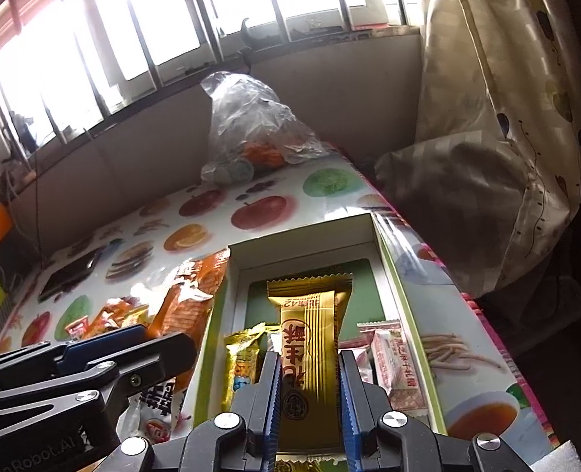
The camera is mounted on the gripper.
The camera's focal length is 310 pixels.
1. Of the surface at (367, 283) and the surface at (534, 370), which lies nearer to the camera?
surface at (367, 283)
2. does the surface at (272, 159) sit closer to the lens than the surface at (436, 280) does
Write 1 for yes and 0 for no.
0
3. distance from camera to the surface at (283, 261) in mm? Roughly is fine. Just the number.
313
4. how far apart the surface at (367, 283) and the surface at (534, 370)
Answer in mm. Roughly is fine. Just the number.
590
